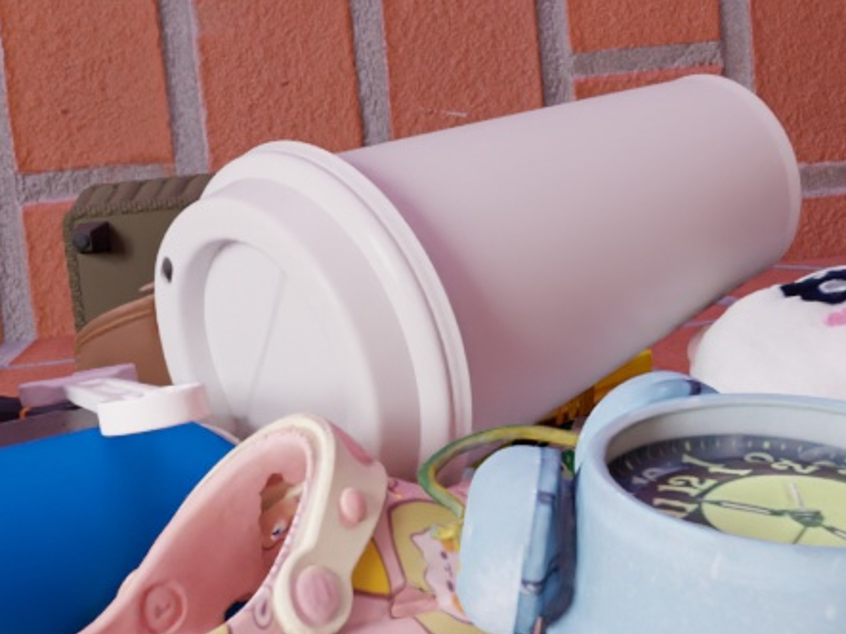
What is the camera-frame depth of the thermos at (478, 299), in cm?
60.9
